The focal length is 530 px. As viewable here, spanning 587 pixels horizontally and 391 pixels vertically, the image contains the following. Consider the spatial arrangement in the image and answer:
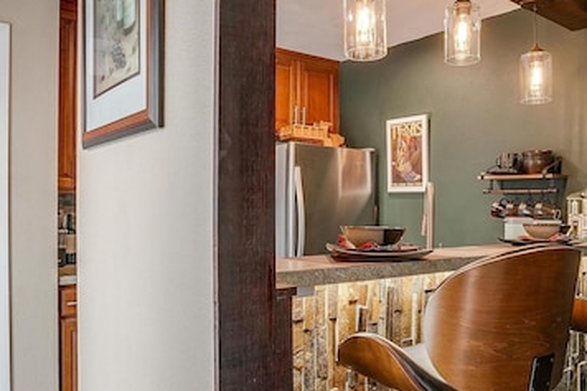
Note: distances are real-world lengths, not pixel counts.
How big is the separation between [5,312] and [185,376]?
1.92 metres

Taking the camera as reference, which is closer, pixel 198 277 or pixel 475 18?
pixel 198 277

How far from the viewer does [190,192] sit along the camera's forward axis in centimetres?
113

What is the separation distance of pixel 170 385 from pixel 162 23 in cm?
84

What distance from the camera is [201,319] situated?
109cm

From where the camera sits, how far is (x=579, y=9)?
2.63 m

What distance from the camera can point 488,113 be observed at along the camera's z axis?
133 inches

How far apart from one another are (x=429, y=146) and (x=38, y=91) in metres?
2.49

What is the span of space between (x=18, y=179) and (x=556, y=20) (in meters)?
2.94

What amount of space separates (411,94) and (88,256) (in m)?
2.81

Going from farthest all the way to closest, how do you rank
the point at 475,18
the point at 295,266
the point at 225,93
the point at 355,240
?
the point at 475,18, the point at 355,240, the point at 295,266, the point at 225,93

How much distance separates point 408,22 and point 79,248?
2.61 meters

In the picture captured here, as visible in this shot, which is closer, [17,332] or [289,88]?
[17,332]

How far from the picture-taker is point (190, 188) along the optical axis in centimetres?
113

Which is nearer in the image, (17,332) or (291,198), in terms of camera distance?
(17,332)

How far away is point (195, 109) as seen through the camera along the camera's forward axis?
1123 millimetres

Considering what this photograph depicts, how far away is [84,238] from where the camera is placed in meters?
1.85

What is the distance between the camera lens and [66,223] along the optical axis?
10.7 ft

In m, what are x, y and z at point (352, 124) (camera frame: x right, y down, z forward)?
(0.50, -0.59, 4.42)

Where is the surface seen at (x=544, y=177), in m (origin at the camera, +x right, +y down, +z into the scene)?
(1.42, -0.10, 2.90)

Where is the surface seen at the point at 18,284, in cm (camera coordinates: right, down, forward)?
(-137, 45, 271)

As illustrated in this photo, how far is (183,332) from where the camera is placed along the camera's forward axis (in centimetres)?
116

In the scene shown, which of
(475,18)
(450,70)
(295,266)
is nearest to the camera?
(295,266)
